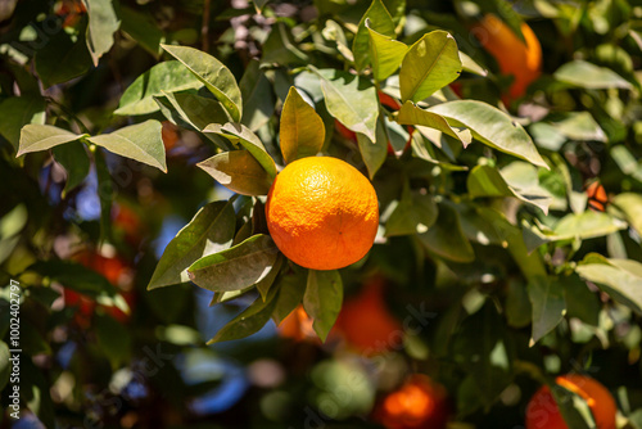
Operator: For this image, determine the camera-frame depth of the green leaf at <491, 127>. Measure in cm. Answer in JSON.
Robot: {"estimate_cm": 67.7}
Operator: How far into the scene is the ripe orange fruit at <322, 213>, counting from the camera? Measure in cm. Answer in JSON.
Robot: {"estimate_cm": 63.1}
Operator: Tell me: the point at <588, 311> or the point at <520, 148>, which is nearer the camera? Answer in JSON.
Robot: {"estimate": "point at <520, 148>"}
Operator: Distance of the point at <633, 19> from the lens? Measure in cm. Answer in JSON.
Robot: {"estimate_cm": 94.2}
